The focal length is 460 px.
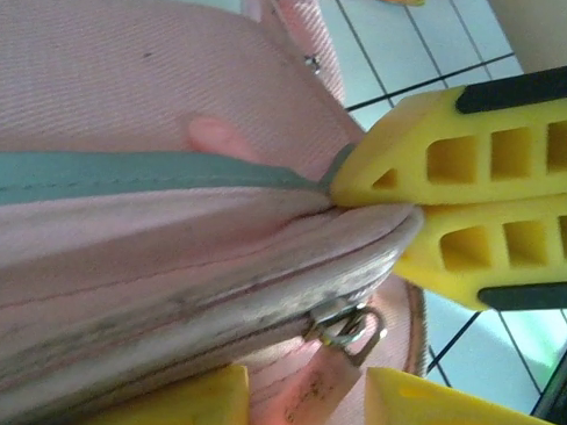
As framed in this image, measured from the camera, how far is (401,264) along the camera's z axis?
10.9 centimetres

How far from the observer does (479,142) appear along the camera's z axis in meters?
0.097

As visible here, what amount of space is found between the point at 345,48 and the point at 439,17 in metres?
0.178

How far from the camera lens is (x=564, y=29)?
0.581 metres

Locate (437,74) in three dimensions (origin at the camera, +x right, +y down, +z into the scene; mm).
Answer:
(156, -139, 460)

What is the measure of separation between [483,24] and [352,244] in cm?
57.6

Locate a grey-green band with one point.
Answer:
[105, 173]

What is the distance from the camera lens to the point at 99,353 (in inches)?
2.56

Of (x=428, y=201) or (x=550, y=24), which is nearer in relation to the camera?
(x=428, y=201)

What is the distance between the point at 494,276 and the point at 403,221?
0.087 feet

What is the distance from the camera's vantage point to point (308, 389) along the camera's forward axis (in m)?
0.091

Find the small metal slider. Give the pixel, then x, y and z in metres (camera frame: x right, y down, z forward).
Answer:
[345, 329], at (0.012, 0.023, 0.091)

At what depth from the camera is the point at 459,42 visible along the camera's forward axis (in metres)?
0.507

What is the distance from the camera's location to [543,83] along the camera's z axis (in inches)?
3.59

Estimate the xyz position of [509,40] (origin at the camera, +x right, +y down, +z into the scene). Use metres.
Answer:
(0.312, -0.238, 0.625)

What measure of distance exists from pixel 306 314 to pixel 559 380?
0.434m

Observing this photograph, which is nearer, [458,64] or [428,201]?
[428,201]

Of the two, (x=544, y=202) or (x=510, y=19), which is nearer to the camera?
(x=544, y=202)

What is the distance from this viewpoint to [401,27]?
0.449 metres
